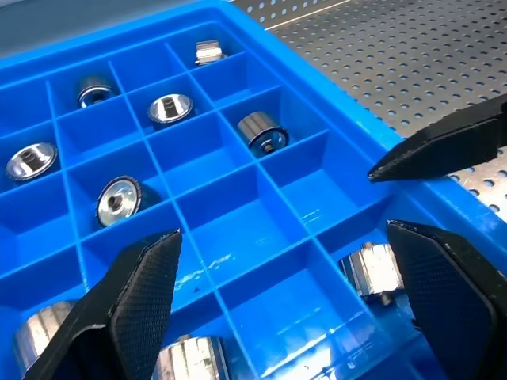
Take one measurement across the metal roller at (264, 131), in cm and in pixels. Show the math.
Actual size ≈ 2.3 cm
Edges: (246, 143), (276, 124)
Size in the image = √((276 - 246)² + (143 - 124)²) = 36 px
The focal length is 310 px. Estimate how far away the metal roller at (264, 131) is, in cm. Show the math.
Distance from the camera = focal length × actual size / size in the image = 310 × 2.3 / 36 = 19.8 cm
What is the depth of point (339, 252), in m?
0.18
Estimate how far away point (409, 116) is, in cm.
25.8
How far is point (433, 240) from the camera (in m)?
0.08
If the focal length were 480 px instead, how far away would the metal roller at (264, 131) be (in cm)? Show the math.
Distance from the camera = focal length × actual size / size in the image = 480 × 2.3 / 36 = 30.7 cm
